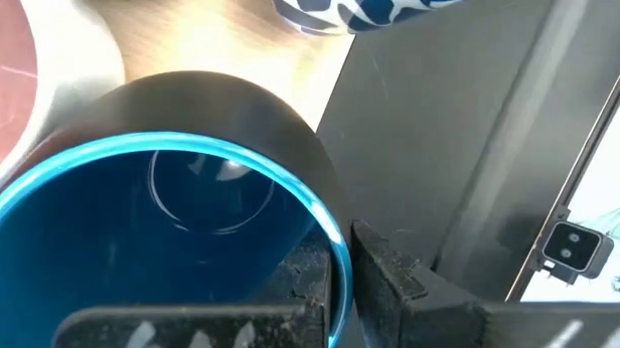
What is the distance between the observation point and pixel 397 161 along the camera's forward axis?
0.959ft

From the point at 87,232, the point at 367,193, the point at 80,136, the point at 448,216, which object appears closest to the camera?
the point at 80,136

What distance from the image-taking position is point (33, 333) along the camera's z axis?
9.8 centimetres

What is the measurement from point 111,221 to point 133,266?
21 millimetres

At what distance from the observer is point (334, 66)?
0.253 metres

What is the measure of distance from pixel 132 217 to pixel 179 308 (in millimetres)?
129

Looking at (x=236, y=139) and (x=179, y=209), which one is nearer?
(x=236, y=139)

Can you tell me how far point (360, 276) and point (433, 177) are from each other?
251 millimetres

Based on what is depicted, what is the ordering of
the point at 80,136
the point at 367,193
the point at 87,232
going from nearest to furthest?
1. the point at 80,136
2. the point at 87,232
3. the point at 367,193

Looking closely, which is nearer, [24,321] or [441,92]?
[24,321]

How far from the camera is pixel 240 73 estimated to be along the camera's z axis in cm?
19.3

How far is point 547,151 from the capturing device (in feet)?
1.159

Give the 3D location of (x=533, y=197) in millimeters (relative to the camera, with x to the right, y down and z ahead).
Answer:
(251, 26, 361)

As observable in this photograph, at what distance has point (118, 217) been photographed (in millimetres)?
139

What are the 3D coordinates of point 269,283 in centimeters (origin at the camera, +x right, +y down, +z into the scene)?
(-0.8, 2.2, 6.5)

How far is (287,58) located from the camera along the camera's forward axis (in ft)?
0.659

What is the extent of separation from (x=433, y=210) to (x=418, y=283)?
0.894ft

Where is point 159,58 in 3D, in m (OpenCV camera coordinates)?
(-0.085, -0.065, 0.184)

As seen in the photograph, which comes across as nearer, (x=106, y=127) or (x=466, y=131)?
(x=106, y=127)

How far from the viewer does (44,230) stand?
0.346ft

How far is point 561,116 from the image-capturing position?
35.0cm

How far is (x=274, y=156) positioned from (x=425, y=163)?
252 mm

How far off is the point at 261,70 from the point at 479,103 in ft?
0.734
